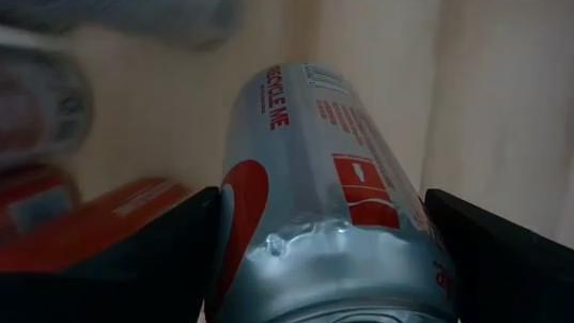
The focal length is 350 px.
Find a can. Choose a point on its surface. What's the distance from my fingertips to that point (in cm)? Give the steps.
Where the fingertips would meet: at (325, 208), depth ~ 11.0 cm
Can: at (18, 92), depth ~ 15.0 cm
Forward = object depth - fingertip depth = 15.0 - 11.0 = 4.0 cm
Right of the fingertips ~ -13.0 cm
Down from the fingertips ~ -4.3 cm
Straight-line distance = sqrt(forward**2 + right**2 + down**2) = sqrt(4.0**2 + (-13.0)**2 + (-4.3)**2) = 14.3 cm
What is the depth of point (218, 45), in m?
0.19
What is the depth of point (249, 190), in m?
0.08
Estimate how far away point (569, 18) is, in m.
0.31
